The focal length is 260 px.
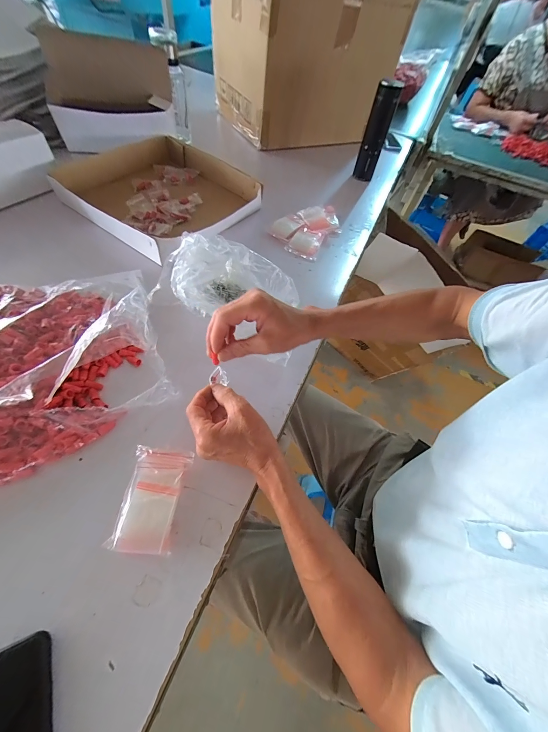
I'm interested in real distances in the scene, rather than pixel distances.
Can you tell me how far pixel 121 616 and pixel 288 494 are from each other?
7.99 inches

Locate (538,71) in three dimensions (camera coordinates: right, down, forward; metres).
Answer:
(1.487, -1.651, 1.488)

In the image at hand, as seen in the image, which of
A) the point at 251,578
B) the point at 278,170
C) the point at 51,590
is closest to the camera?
the point at 51,590

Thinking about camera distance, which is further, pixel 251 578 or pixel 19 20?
pixel 19 20

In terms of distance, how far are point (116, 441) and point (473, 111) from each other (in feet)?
7.68

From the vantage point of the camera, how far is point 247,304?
0.967 ft

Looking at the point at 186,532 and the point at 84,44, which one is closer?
the point at 186,532

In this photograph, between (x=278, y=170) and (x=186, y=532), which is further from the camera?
(x=278, y=170)

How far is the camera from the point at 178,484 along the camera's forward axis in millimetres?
331

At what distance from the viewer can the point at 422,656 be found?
24.4 centimetres

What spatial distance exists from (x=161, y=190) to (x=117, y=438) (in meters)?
0.67

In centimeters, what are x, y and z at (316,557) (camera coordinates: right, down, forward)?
(4.4, 19.6, 27.1)

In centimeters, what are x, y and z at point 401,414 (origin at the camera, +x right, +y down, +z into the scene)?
(64.1, 24.5, 132.8)

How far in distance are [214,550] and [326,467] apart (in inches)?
10.92

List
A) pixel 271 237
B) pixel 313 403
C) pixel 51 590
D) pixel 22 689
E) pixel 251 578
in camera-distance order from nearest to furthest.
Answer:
1. pixel 22 689
2. pixel 51 590
3. pixel 251 578
4. pixel 313 403
5. pixel 271 237

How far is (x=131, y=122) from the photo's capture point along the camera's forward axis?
2.322 feet

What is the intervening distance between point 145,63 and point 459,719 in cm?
128.0

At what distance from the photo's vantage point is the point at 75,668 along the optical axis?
0.24 m

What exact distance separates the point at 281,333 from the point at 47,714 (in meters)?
0.40

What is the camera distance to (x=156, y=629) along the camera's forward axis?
26.3 cm

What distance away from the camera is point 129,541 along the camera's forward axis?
0.29 m

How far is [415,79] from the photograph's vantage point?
1434 millimetres

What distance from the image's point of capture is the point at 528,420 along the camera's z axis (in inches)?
9.43
